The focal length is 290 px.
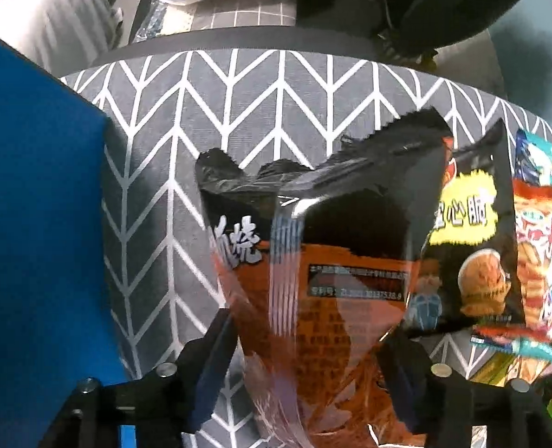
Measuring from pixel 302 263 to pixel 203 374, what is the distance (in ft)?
0.146

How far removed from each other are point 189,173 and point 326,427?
5.20 inches

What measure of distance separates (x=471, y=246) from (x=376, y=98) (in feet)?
0.321

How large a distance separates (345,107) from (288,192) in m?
0.096

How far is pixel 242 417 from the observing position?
143mm

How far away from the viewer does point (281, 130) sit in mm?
144

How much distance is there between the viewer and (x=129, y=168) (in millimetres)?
140

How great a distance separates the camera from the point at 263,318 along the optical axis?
8.1cm

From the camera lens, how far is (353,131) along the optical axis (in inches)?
5.73

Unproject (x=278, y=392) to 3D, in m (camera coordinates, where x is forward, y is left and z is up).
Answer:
(0.084, 0.000, -0.057)

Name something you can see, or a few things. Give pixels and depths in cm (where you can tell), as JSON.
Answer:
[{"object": "worktop", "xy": [258, 90], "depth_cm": 14.4}, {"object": "blue box", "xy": [12, 206]}, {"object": "orange-and-black snack bag", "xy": [323, 281], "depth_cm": 7.4}]

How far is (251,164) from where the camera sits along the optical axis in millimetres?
144

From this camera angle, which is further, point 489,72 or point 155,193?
point 489,72

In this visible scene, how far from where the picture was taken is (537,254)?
93mm

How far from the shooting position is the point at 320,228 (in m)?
0.073

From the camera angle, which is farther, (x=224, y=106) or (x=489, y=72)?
(x=489, y=72)

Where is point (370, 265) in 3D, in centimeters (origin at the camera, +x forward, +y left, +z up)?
(7.3, -2.5, -1.1)

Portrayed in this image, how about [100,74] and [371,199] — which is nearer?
[371,199]
